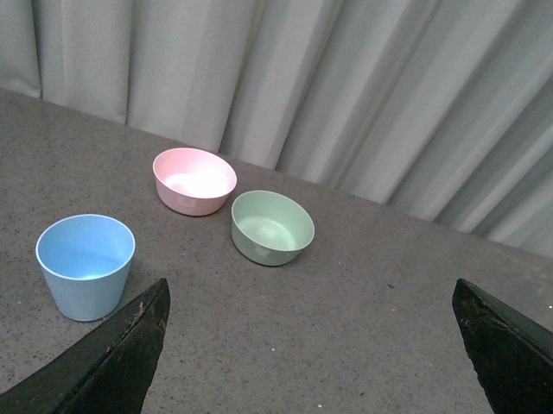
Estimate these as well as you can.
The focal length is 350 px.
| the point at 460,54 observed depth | 0.54 m |
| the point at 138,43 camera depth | 0.54 m |
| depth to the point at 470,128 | 0.63 m |
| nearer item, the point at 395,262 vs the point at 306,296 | the point at 306,296 |
